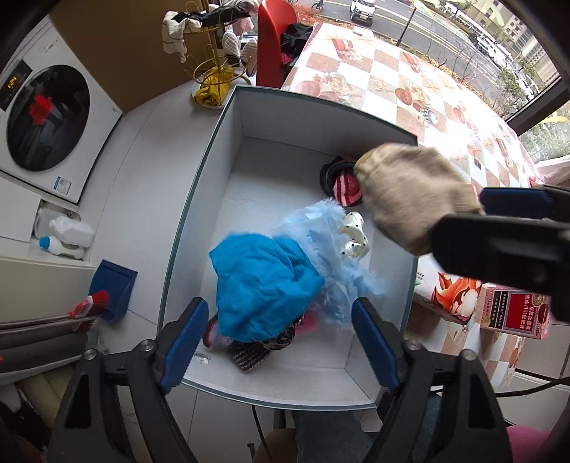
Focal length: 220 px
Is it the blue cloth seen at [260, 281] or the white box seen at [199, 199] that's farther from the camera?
white box
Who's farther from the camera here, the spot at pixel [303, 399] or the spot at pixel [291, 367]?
spot at pixel [291, 367]
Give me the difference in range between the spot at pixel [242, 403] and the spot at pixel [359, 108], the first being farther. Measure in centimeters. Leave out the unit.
41.8
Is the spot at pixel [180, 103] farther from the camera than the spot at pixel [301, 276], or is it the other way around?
spot at pixel [180, 103]
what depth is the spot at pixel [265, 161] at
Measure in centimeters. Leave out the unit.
26.9
